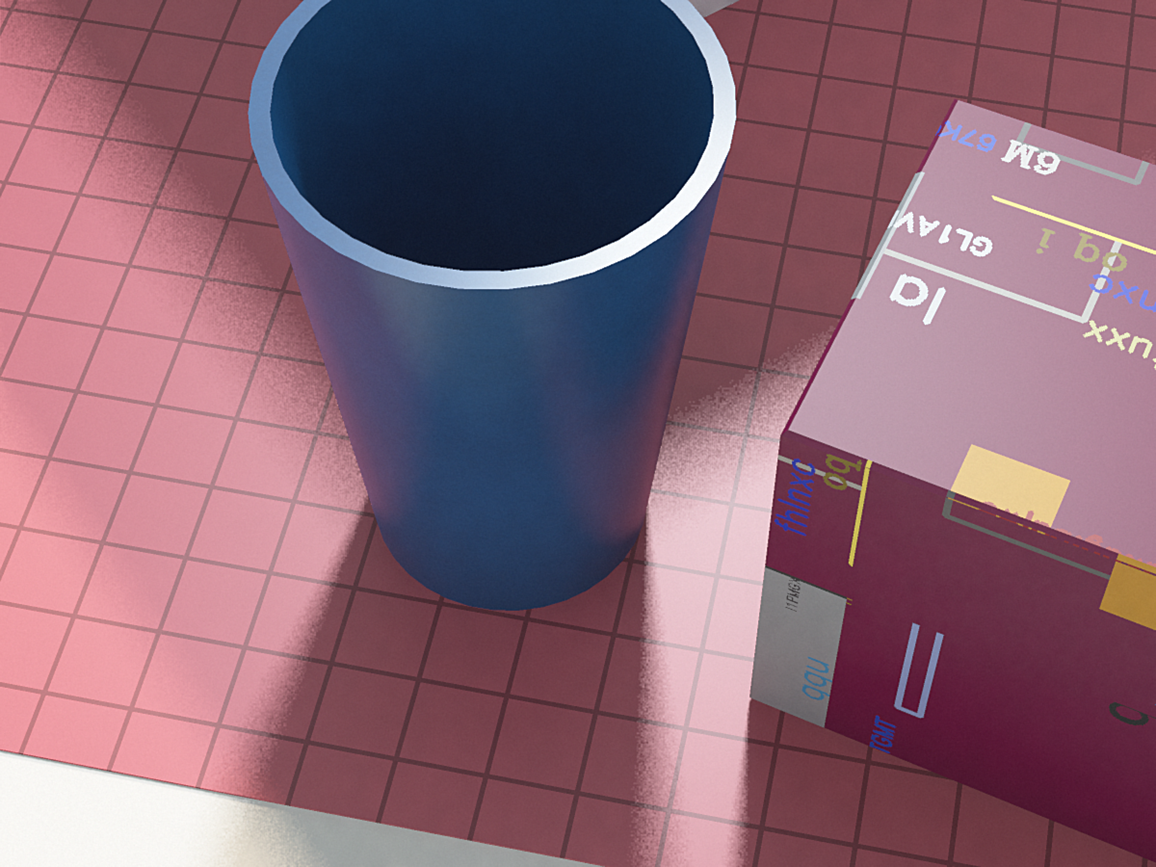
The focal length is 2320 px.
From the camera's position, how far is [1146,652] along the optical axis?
0.319 metres

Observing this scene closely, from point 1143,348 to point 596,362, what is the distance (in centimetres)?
7.7

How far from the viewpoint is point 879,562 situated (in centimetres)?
33.1

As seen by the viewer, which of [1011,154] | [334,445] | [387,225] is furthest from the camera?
[334,445]

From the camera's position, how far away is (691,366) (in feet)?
1.373

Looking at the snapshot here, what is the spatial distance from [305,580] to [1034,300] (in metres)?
0.134

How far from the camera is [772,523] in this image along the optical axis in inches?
13.22

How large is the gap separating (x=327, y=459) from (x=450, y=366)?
0.298 feet

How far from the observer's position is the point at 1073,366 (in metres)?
0.324

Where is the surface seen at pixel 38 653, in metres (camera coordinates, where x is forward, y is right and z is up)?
(0.384, -0.089, -0.036)

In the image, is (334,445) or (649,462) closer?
(649,462)

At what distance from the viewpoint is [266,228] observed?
1.436 feet

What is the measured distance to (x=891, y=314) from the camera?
32.9 centimetres

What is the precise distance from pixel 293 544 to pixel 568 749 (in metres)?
0.061

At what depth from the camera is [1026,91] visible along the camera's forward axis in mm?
457

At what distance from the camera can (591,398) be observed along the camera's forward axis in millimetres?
334

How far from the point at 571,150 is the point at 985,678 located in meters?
0.104

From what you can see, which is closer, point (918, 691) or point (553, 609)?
point (918, 691)

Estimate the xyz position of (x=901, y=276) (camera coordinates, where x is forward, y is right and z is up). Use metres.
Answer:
(0.333, 0.046, 0.022)

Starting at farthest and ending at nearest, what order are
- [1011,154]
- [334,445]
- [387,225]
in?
[334,445] → [387,225] → [1011,154]

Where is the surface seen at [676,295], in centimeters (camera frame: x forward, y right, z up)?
(32.8, 1.4, 2.0)

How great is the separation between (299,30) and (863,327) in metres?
0.091

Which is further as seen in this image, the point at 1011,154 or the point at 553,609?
the point at 553,609
